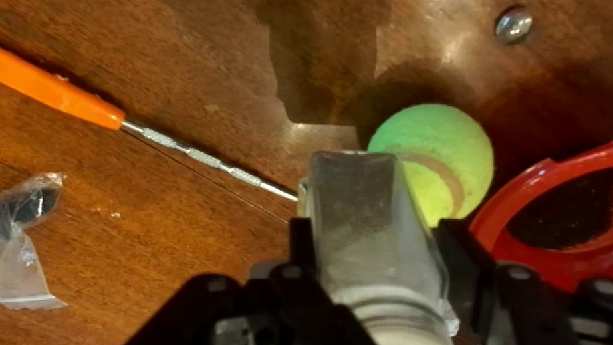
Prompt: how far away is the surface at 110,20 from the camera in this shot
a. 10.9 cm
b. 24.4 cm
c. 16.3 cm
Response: b

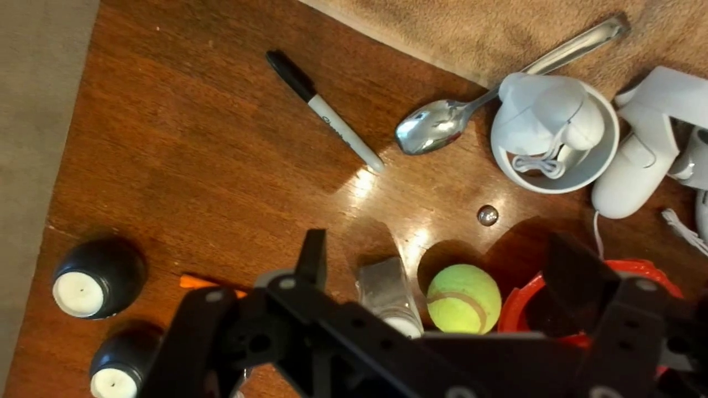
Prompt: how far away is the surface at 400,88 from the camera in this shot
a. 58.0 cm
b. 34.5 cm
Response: b

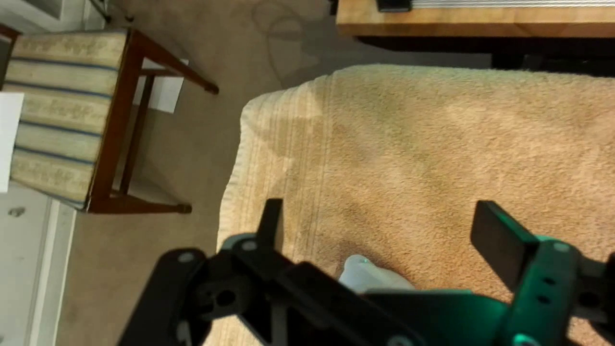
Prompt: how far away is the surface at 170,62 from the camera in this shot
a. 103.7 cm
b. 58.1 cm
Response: a

